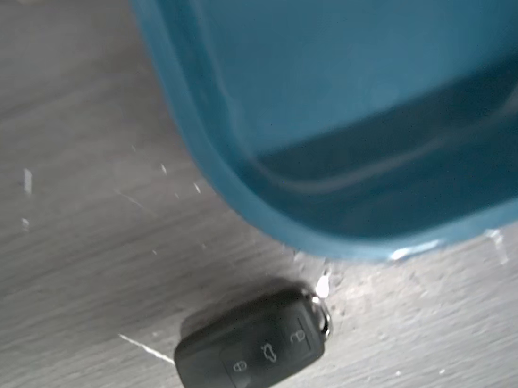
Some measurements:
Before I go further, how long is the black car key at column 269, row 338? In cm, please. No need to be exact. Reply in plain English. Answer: The longest side of the black car key at column 269, row 338 is approximately 7 cm.
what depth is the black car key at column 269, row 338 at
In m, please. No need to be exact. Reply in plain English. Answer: The black car key at column 269, row 338 appears at a camera distance of 0.13 m.
